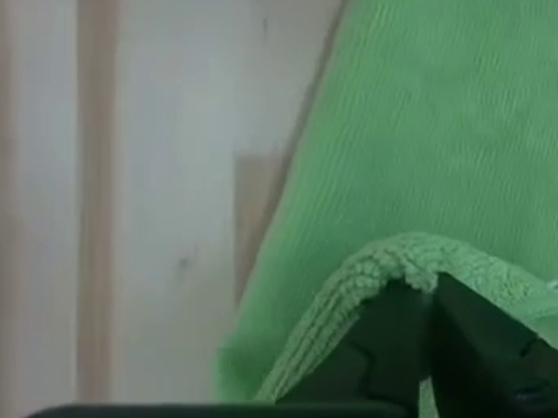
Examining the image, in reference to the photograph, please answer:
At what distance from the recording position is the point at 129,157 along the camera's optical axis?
164 millimetres

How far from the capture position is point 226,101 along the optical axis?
0.168 meters

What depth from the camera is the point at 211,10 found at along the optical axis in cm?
16.8

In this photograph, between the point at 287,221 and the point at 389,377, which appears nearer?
the point at 389,377

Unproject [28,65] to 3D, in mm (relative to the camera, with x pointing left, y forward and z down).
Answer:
(68, 161, -40)

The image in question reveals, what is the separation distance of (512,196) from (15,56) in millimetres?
159

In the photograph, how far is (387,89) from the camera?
0.172 m

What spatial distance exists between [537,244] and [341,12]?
105mm

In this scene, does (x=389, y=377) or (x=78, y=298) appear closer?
(x=389, y=377)

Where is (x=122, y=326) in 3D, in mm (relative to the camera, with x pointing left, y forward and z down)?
(44, 163, 34)

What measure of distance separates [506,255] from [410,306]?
0.354ft

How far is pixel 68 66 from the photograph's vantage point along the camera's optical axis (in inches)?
6.38

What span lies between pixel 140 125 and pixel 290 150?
0.044 meters

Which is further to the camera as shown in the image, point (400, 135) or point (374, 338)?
point (400, 135)

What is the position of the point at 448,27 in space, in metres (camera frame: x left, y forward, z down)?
(-0.058, 0.176, -0.063)

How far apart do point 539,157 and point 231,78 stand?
0.362ft

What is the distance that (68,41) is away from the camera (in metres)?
0.162

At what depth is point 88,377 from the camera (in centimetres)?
16.2

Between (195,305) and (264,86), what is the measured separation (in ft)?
0.230

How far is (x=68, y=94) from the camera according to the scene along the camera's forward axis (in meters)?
0.162

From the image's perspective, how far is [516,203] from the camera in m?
0.178
